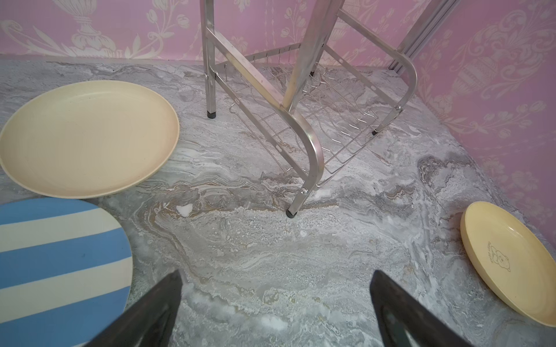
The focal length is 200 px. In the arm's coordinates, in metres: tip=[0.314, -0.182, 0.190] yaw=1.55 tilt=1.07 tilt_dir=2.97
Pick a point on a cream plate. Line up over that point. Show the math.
Cream plate: pixel (87, 135)
Going straight down, the gripper lands at: (235, 299)
Offset right in the image ≈ -0.238 m
Offset up in the image ≈ 0.194 m
Image right, in the arm's axes = (cos(yaw), sin(yaw)) = (cos(1.55), sin(1.55)) = (0.021, 1.000)
Image up, in the arm's axes = (-sin(yaw), cos(yaw)) = (-1.000, 0.021)
Move = offset right * image right + offset up * image up = -0.238 * (0.021, 1.000) + 0.194 * (-1.000, 0.021) = (-0.199, -0.234) m
New position = tip + move = (0.314, -0.182) + (-0.199, -0.234) = (0.115, -0.416) m
Distance to move = sqrt((-0.199)^2 + (-0.234)^2) = 0.307 m
Lined up before moving (within 0.02 m)? 0.307 >= 0.02, so no
